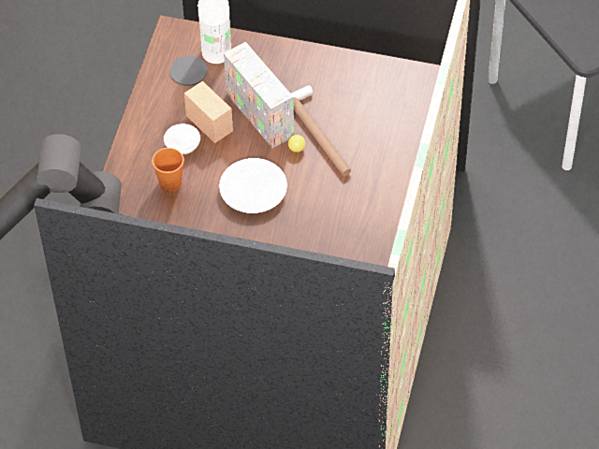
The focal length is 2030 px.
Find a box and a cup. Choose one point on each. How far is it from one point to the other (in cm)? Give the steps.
Box: pixel (259, 94), depth ≈ 493.4 cm
Cup: pixel (168, 168), depth ≈ 498.1 cm
Difference across the image ≈ 28.7 cm
Depth difference = 498.1 - 493.4 = 4.7 cm
Straight-line distance = √(difference across the image² + depth difference²) = √(28.7² + 4.7²) = 29.1 cm
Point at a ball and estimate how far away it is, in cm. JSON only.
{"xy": [297, 143], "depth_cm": 500.2}
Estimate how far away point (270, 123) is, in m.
4.964
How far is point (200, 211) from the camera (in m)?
4.936
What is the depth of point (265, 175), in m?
4.988
